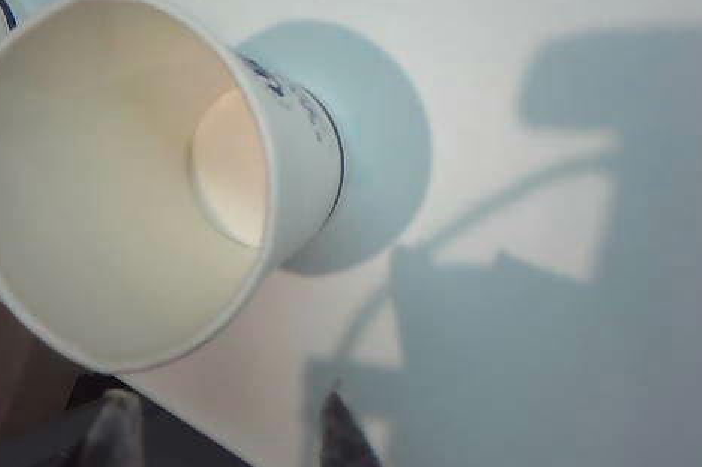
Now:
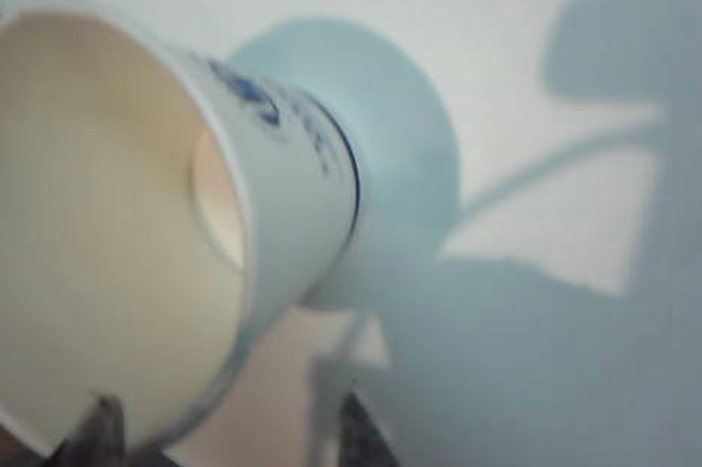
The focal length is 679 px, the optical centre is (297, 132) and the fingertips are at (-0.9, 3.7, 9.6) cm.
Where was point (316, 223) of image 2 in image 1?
[312, 205]
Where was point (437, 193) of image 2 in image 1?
[412, 183]
